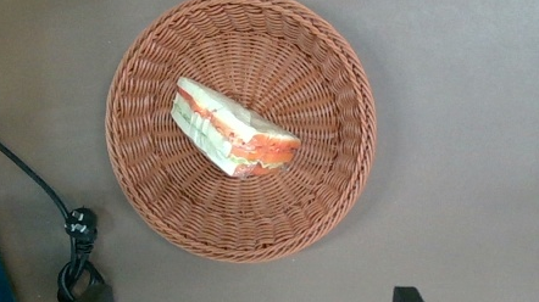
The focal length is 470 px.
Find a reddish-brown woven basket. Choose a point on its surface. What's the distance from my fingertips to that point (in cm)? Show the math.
Where the fingertips would meet: pixel (257, 294), depth: about 16.3 cm
Reddish-brown woven basket: pixel (257, 48), depth: about 53.6 cm
Ahead = object depth - fingertip depth = 53.6 - 16.3 = 37.3 cm
Right of the fingertips: about -2.7 cm
Down from the fingertips: about -16.0 cm
Distance = sqrt(ahead^2 + right^2 + down^2) = sqrt(37.3^2 + (-2.7)^2 + (-16.0)^2) = 40.7 cm
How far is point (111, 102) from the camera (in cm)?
51.3
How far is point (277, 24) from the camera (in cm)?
51.4
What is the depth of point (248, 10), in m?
0.51
